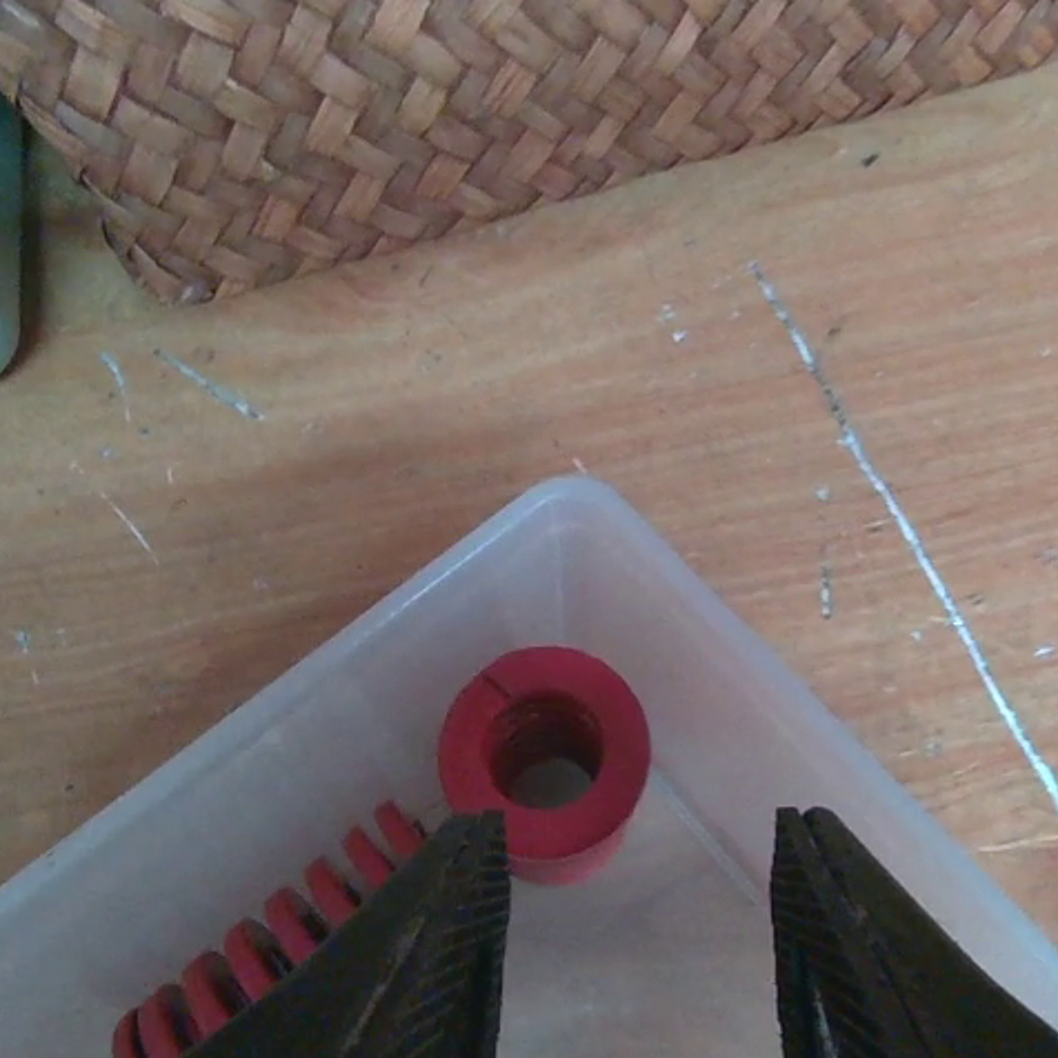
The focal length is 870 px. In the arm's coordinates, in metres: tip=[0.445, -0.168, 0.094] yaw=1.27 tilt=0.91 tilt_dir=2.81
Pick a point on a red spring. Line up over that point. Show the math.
Red spring: at (547, 763)
Where the gripper would land: (625, 901)
Error right in the picture ≈ -0.013 m
Error up in the picture ≈ 0.018 m
Picture right, in the arm's axes = (cos(yaw), sin(yaw)) = (cos(1.27), sin(1.27)) = (0.296, 0.955)
Picture up, in the arm's axes = (-sin(yaw), cos(yaw)) = (-0.955, 0.296)
Move = error right × picture right + error up × picture up = -0.013 × (0.296, 0.955) + 0.018 × (-0.955, 0.296) = (-0.021, -0.007) m
New position = tip + move = (0.445, -0.168) + (-0.021, -0.007) = (0.424, -0.175) m
Length of the move = √((-0.021)² + (-0.007)²) = 0.022 m
Lined up before the move (within 0.02 m)? 0.022 ≥ 0.02, so no
